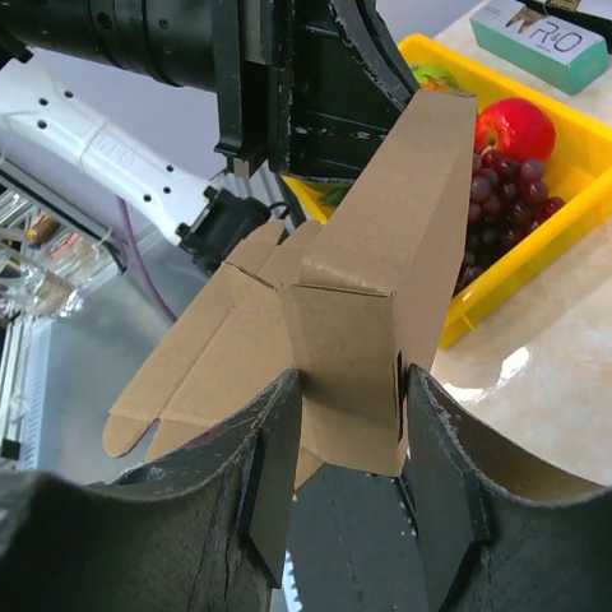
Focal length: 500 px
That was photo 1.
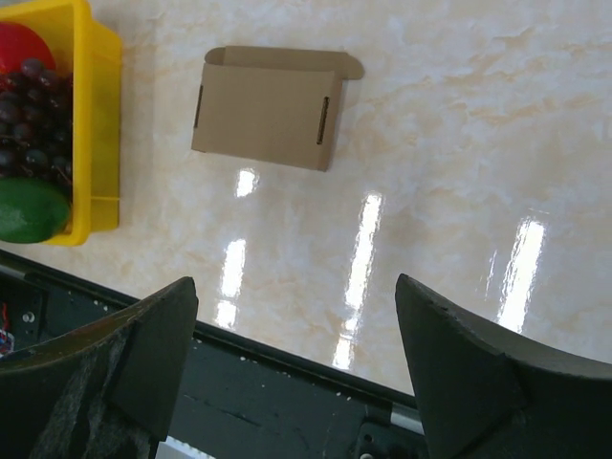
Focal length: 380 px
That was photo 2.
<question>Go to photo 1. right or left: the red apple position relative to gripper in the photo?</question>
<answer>Right.</answer>
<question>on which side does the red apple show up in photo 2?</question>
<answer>Left.</answer>
